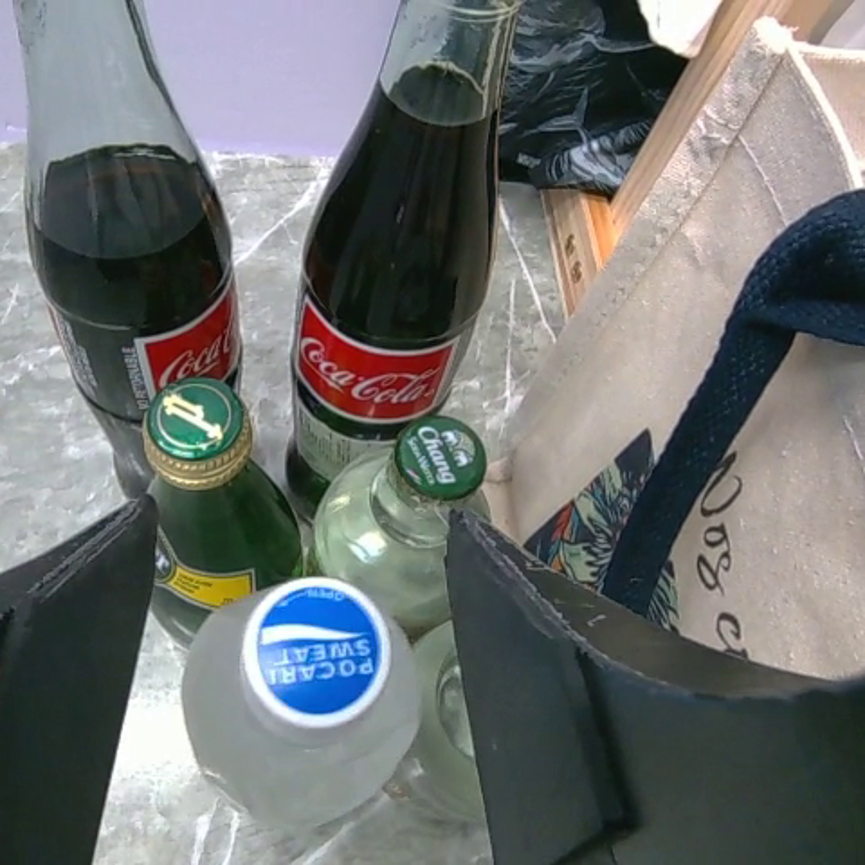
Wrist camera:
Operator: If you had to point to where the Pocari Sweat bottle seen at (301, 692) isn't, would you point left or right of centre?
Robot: right
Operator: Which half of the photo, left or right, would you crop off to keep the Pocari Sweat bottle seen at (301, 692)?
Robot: right
